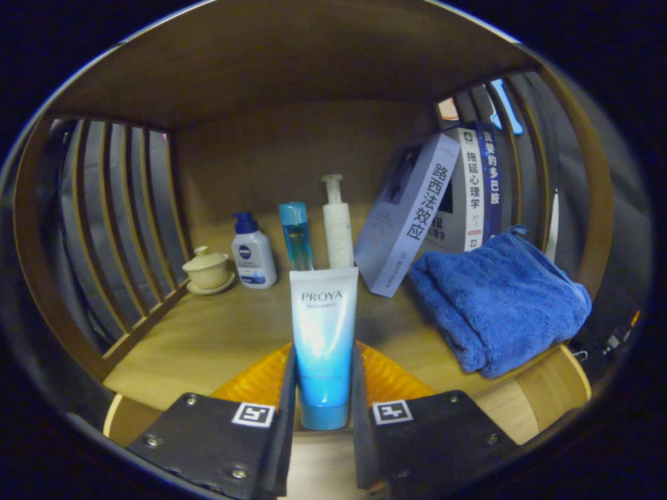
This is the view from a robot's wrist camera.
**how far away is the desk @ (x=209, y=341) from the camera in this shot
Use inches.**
About 8.5 in

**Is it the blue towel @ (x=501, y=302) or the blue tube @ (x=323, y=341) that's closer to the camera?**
The blue tube

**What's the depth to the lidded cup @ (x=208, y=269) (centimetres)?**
About 31.5 cm

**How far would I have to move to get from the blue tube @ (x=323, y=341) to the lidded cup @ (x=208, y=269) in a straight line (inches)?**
About 10.9 in

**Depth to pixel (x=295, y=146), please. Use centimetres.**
About 36.5 cm

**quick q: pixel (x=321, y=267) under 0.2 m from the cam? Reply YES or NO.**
NO

